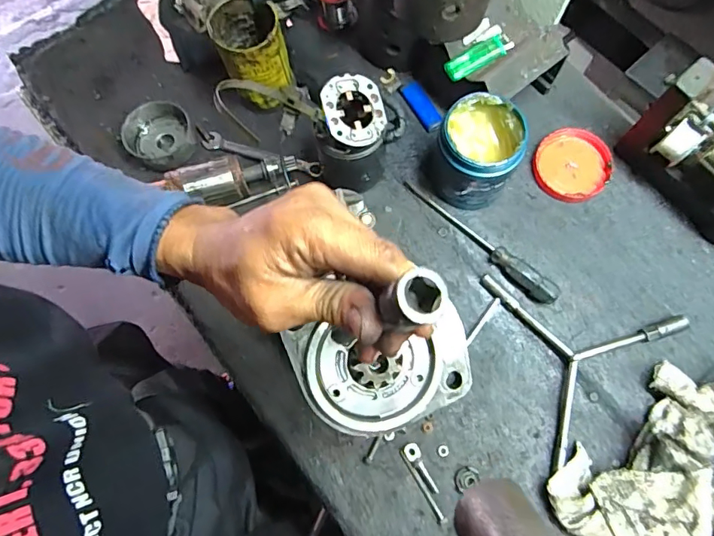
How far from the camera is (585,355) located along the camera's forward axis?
1.704ft

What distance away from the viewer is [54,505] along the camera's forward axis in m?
0.261

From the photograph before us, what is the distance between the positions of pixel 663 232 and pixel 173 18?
688mm

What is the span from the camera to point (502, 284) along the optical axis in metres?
0.548

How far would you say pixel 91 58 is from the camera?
66.3cm

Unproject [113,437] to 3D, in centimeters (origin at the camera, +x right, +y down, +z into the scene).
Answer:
(-16.1, 11.3, 33.0)

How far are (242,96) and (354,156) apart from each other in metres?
0.199

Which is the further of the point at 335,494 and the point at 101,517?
the point at 335,494

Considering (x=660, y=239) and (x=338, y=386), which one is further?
(x=660, y=239)

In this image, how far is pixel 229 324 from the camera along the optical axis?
0.549 m

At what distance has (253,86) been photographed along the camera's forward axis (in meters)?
0.461

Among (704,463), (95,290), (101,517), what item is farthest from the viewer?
(95,290)

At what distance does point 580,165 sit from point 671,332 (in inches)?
8.63

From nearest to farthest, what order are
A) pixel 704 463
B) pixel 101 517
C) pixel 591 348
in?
pixel 101 517 < pixel 704 463 < pixel 591 348

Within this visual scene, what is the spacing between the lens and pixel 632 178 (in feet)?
1.917

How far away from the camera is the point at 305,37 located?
66.4cm

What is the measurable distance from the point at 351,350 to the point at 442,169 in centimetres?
32.9

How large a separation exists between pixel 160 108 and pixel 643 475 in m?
0.675

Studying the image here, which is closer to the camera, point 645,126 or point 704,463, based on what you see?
point 704,463

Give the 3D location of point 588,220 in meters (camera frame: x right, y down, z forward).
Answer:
(0.279, -0.057, 0.571)

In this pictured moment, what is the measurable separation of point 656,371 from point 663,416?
0.152 feet

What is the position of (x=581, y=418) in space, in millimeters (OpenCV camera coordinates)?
(241, 161, 510)

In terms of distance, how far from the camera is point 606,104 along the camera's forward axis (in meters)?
0.617
